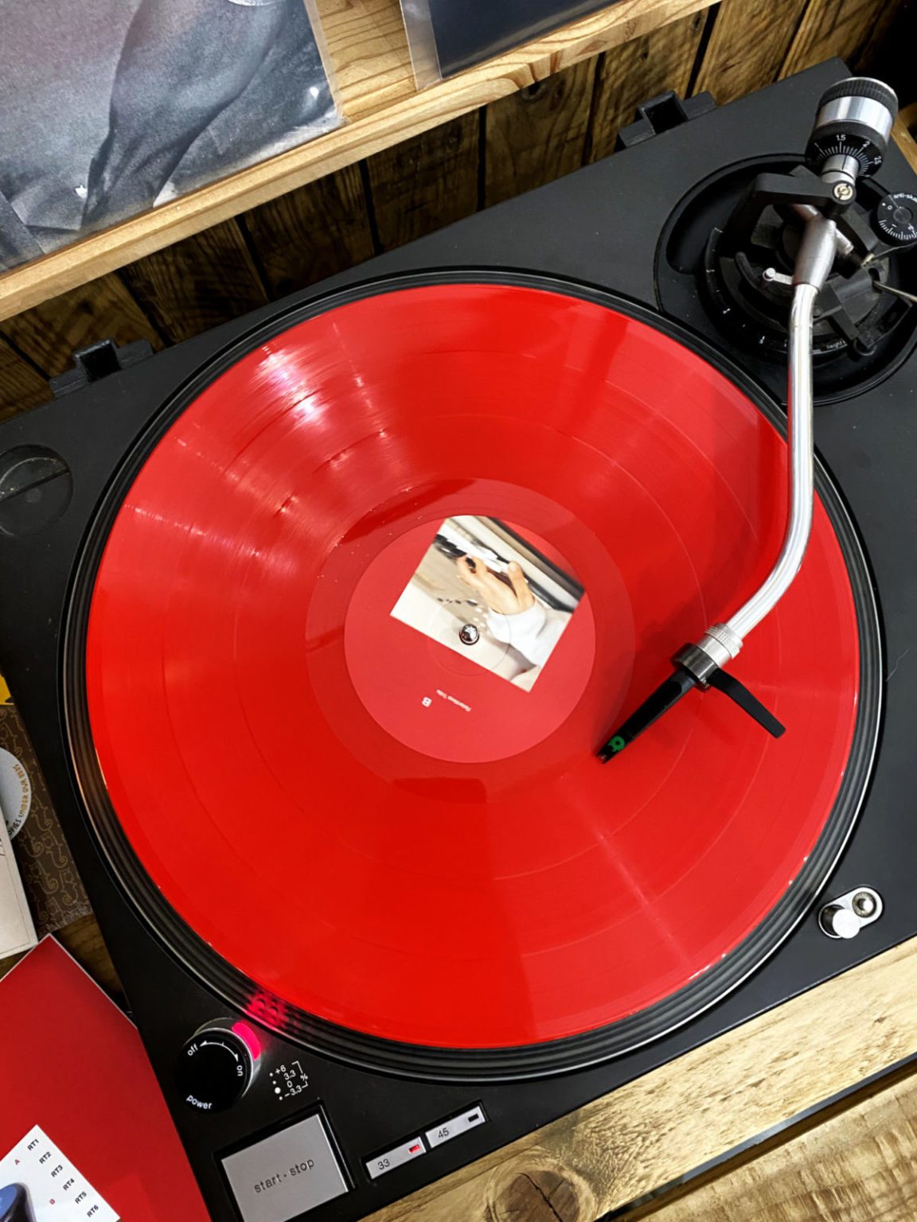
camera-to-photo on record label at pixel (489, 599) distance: 21 inches.
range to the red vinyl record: 21 inches.
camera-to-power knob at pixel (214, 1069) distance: 19 inches.
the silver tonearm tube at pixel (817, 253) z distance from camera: 19 inches.
